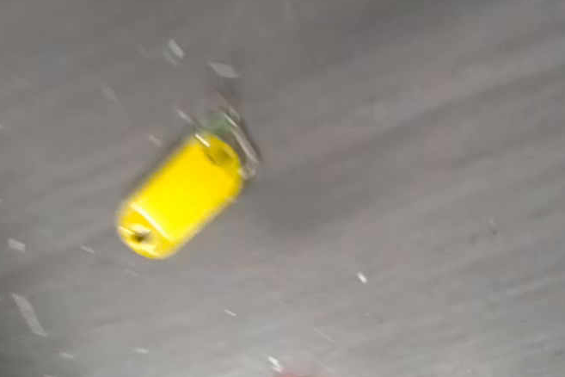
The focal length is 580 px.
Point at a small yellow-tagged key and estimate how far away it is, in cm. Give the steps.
Pixel: (210, 163)
Edges: (126, 245), (246, 134)
Apparent size = √((246 - 126)² + (245 - 134)²) = 163 px
True size ≈ 5.5 cm
Distance from the camera = focal length × true size / apparent size = 580 × 5.5 / 163 = 19.6 cm
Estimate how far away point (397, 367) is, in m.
0.206
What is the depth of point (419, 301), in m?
0.200
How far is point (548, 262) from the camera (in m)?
0.193
